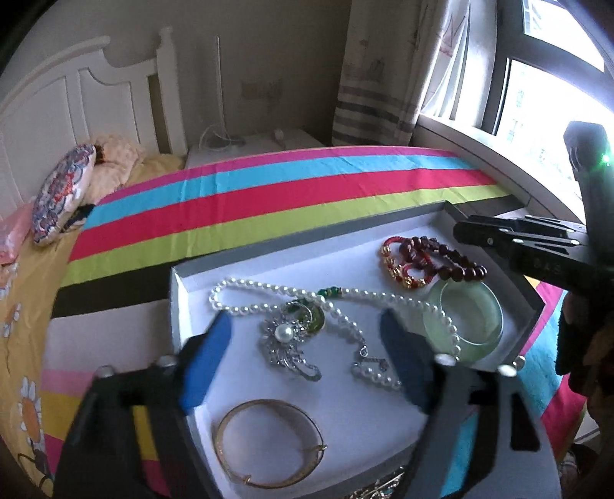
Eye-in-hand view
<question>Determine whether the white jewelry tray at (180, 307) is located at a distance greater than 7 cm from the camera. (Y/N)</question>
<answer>Y.</answer>
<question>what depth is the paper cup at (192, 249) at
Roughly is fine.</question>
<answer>Not visible.</answer>
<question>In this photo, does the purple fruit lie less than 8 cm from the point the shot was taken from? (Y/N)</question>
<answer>Purple fruit not found.</answer>
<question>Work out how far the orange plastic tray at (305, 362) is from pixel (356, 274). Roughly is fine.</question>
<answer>No orange plastic tray in view.</answer>
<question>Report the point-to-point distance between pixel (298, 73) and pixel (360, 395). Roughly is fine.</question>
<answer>Roughly 110 cm.</answer>
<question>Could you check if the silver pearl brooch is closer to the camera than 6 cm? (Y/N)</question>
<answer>N.</answer>
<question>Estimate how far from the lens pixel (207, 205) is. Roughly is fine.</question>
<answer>Roughly 27 cm.</answer>
